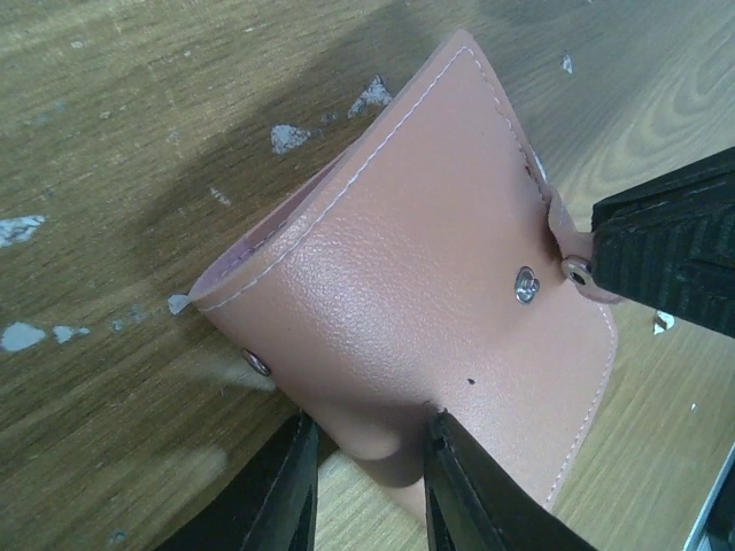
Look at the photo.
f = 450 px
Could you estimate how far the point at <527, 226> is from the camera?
11.0cm
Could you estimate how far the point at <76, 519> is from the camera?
7.5cm
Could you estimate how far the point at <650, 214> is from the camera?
8.2cm
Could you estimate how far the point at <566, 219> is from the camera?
11.2cm
